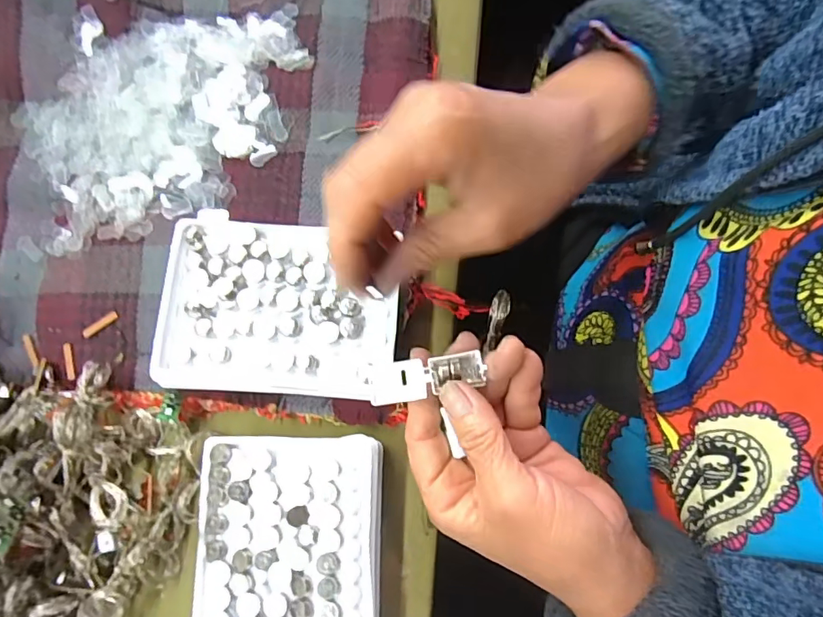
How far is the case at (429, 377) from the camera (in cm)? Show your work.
Edge pixels: (371, 388), (486, 366)
Real size ~ 5.7 cm
Size in the image = sqrt((486 - 371)**2 + (388 - 366)**2) = 117 px
Focal length ~ 500 px
Depth = focal length * real size / size in the image = 500 * 5.7 / 117 = 24.4 cm
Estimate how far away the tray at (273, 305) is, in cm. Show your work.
Edge pixels: (159, 305), (398, 305)
Real size ~ 13.4 cm
Size in the image = 398 - 159 = 239 px
Depth = focal length * real size / size in the image = 500 * 13.4 / 239 = 28.0 cm
